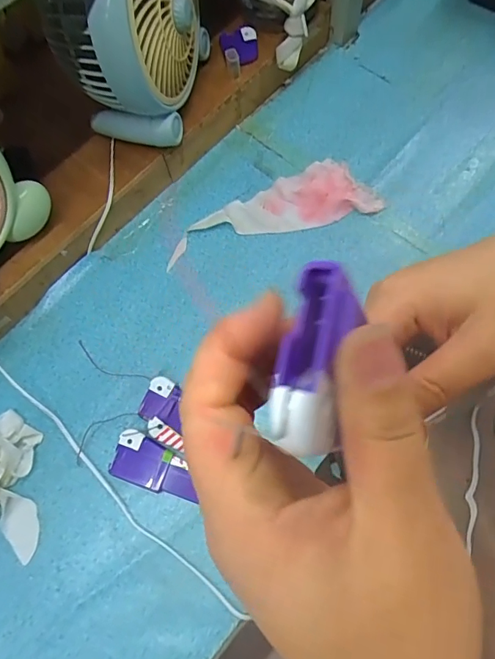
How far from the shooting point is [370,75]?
70.0 centimetres

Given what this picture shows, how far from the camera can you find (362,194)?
614 millimetres

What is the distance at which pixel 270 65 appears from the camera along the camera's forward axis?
643mm

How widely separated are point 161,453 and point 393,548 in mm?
438

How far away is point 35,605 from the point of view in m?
0.50

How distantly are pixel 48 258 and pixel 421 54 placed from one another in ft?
2.10

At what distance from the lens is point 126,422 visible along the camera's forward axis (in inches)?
21.32

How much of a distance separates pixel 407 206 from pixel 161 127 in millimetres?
339

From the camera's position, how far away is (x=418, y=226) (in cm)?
60.9

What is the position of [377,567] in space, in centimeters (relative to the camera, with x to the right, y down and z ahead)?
(3.2, 5.9, 11.9)

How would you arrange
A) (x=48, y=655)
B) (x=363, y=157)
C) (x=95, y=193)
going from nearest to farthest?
(x=48, y=655), (x=95, y=193), (x=363, y=157)

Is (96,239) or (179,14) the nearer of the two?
(179,14)

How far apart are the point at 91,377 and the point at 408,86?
624mm

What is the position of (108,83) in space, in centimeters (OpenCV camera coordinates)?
(-14.8, -26.1, 47.5)

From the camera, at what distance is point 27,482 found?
52.7 centimetres

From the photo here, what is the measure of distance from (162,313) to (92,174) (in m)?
0.20

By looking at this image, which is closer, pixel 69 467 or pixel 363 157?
pixel 69 467

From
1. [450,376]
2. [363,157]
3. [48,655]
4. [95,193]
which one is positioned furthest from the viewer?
[363,157]

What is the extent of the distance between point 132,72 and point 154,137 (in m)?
0.10

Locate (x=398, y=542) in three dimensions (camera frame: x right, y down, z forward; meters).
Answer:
(0.037, 0.053, 0.118)

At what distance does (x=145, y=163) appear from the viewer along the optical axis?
584mm

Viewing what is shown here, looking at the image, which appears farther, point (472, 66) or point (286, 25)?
point (472, 66)

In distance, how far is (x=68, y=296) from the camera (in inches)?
23.47
